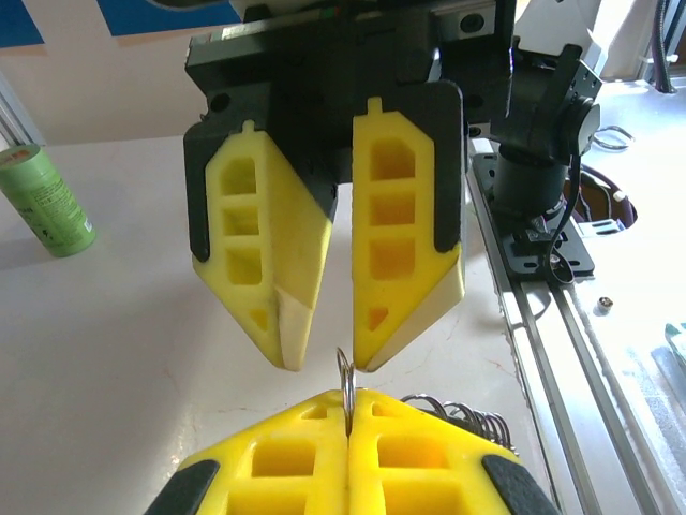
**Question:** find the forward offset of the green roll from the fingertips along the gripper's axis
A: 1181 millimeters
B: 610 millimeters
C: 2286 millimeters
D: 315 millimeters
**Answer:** D

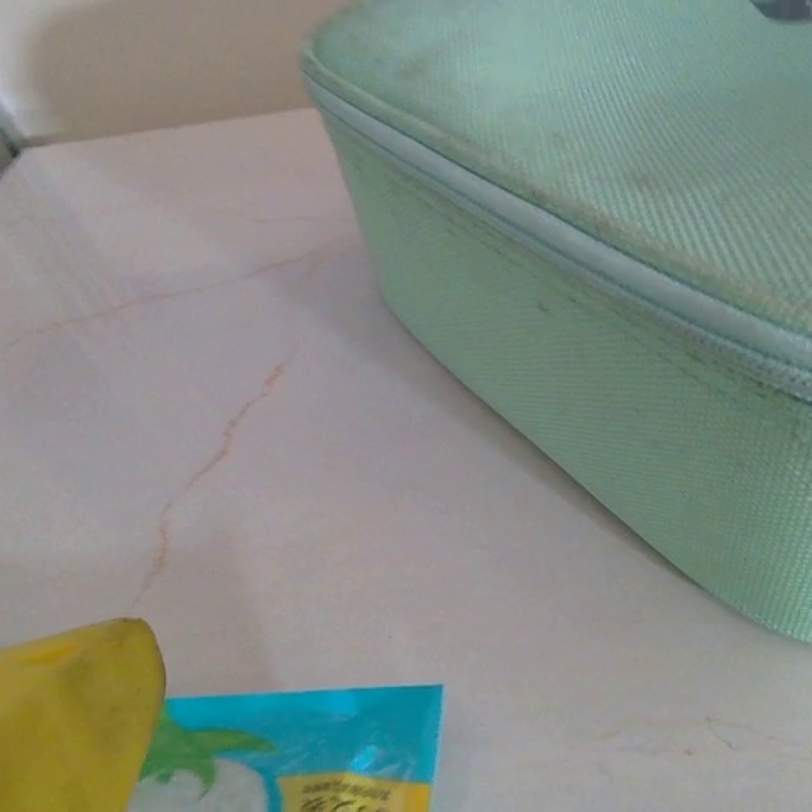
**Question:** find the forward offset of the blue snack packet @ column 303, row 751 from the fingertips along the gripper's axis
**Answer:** 22 millimeters

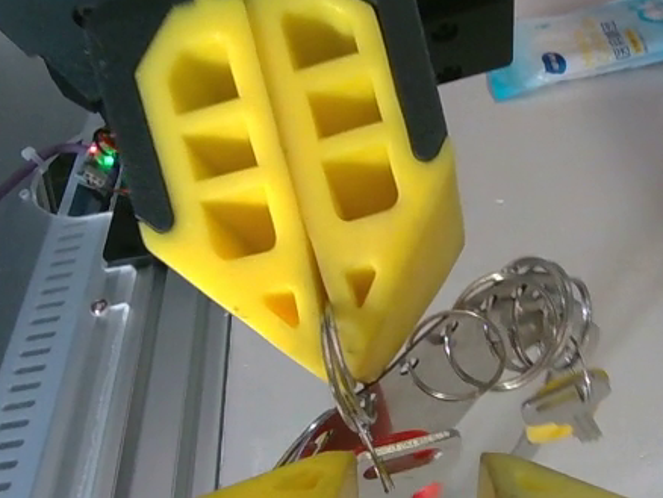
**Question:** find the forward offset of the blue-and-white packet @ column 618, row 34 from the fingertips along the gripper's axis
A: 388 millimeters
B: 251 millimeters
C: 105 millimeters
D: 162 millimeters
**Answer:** A

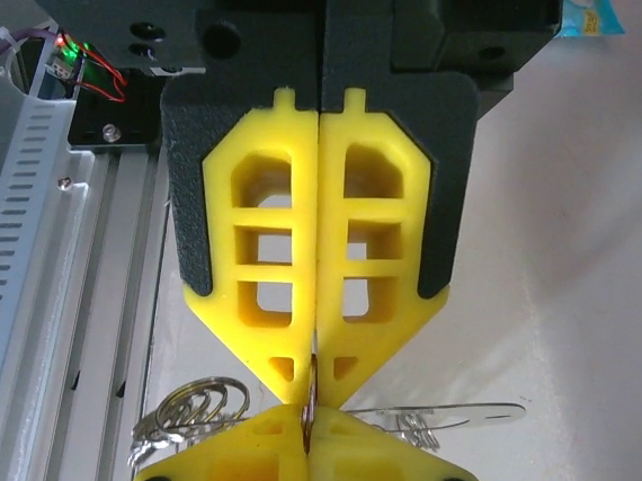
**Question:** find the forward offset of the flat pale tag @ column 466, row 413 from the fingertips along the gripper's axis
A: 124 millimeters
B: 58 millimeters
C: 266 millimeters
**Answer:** A

